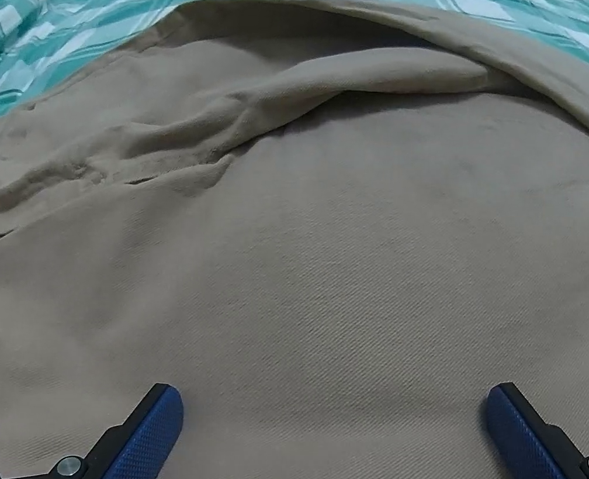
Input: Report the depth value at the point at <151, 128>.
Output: 16.5 cm
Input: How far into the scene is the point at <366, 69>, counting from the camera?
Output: 17.2 cm
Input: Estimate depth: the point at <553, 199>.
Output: 12.7 cm
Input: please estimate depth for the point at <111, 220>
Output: 14.0 cm
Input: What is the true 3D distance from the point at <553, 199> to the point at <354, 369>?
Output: 11.6 cm
